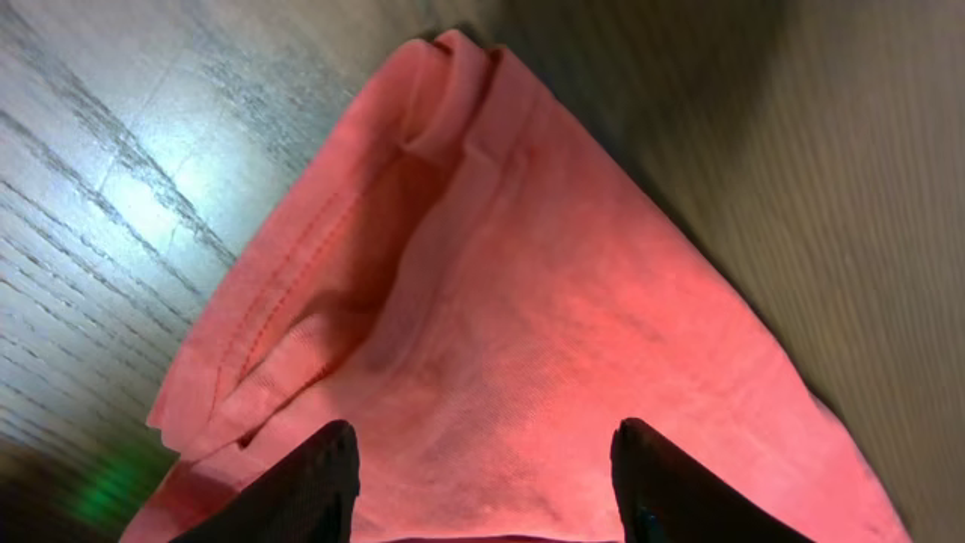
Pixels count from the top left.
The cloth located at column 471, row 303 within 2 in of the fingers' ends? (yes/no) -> no
